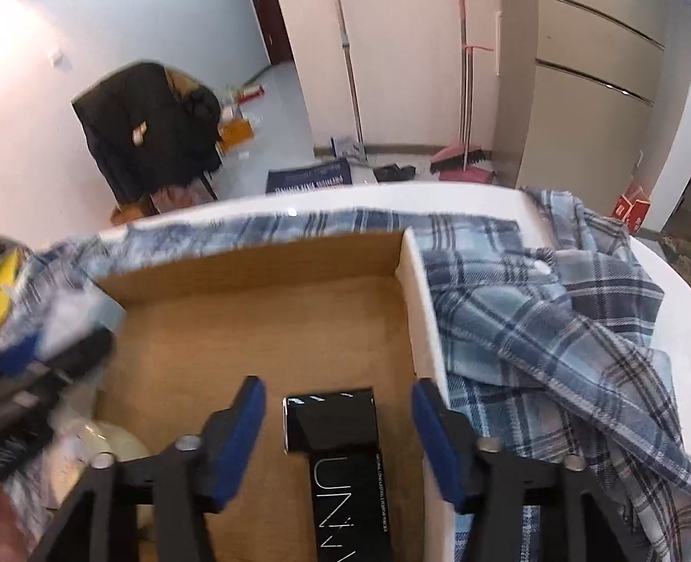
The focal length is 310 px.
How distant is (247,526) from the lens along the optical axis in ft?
0.389

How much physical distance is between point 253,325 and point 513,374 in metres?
0.156

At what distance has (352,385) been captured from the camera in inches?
6.28

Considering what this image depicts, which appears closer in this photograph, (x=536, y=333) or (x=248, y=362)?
(x=536, y=333)

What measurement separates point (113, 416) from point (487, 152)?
66.36 inches

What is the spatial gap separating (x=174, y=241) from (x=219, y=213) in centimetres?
5.1

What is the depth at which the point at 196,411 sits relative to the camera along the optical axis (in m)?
0.158

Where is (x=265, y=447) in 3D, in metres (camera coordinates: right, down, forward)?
(-0.043, 0.088, 0.144)

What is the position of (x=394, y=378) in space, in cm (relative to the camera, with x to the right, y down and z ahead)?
(2.6, 5.2, 15.9)

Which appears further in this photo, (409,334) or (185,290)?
(185,290)

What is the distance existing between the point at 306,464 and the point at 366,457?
0.036 metres

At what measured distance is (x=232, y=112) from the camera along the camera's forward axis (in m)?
1.852

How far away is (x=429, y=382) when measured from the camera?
108 millimetres

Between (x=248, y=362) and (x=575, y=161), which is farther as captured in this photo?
(x=575, y=161)

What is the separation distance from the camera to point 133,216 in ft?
4.681

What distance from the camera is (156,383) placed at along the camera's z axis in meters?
0.171

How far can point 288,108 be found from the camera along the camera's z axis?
2.203 meters

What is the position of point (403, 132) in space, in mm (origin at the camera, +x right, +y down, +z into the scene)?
(294, -747, 1420)

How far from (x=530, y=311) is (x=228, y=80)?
3.472 meters

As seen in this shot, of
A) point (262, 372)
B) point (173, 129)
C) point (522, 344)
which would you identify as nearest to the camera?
point (522, 344)

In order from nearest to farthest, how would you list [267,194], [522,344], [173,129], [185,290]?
[522,344] < [185,290] < [173,129] < [267,194]

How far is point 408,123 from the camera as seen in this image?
1.369 meters

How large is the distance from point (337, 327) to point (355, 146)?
4.950ft
